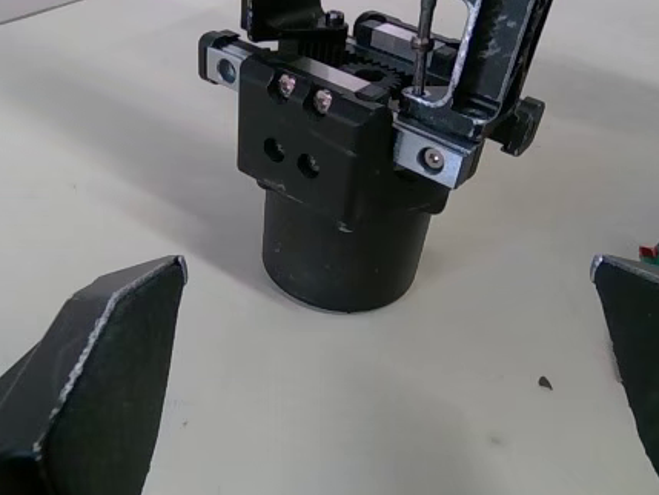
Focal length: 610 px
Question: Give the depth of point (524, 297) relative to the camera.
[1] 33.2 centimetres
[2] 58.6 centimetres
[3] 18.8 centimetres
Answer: 3

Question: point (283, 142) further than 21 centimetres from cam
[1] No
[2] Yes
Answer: 1

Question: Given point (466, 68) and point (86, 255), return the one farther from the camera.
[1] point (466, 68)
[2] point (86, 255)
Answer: 2

